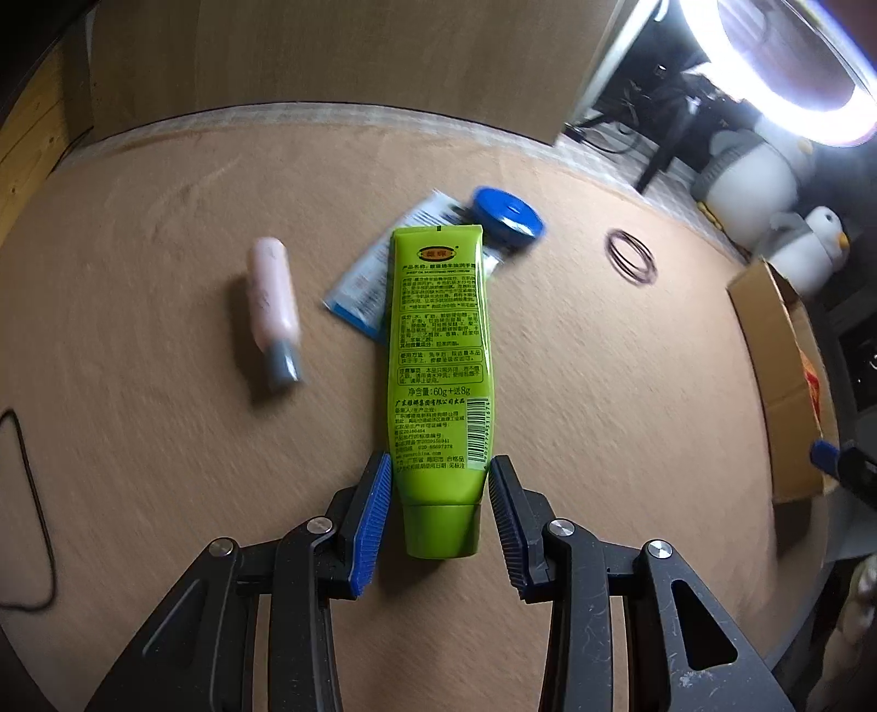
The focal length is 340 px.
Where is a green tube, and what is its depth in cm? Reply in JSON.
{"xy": [439, 391], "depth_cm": 12.9}
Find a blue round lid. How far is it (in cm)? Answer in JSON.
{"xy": [510, 220], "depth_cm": 17.8}
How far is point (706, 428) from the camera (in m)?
0.18
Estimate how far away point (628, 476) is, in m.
0.15
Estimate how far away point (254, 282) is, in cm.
12.7
